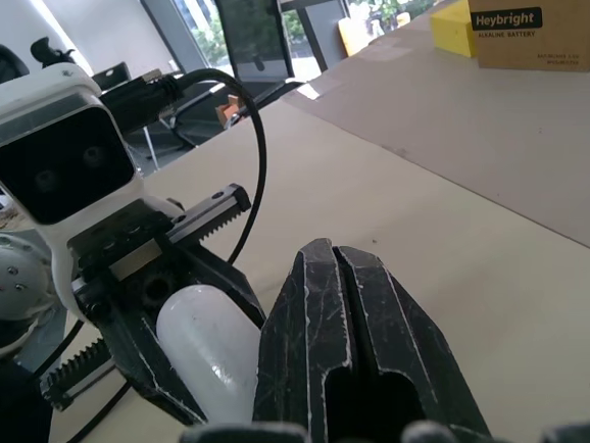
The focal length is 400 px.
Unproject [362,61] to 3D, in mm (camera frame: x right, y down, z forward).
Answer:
(115, -269, 664)

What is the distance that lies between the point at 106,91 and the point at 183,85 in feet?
0.09

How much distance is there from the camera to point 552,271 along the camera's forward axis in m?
0.24

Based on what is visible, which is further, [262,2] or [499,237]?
[262,2]

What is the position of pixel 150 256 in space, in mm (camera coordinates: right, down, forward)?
(-53, 13, 150)

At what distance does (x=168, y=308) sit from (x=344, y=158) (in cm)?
37.3

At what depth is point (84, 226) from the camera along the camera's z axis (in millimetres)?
147

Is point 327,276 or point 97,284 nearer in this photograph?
point 327,276

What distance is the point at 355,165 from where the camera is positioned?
0.43 m

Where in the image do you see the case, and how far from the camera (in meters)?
[210,350], 0.088 meters

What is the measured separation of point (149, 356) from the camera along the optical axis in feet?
0.39

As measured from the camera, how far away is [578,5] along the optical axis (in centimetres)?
35.2

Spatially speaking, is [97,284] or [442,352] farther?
[97,284]

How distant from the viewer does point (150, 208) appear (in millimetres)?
155

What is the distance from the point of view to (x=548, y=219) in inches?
10.62

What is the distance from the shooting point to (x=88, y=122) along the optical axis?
0.13 meters

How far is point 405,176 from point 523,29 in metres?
0.21

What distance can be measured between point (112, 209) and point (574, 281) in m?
0.25
